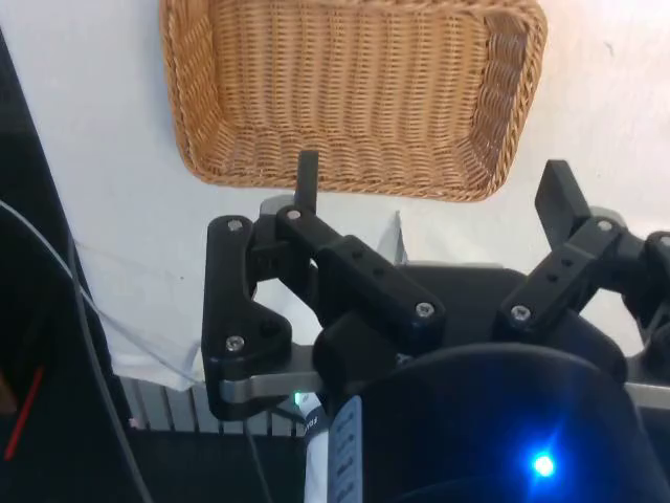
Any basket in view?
yes
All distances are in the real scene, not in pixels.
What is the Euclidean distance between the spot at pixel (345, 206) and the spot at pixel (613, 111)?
about 277 millimetres
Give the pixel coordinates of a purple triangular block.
I can't see the purple triangular block here.
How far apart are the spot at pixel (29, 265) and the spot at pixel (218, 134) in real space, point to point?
about 807 millimetres
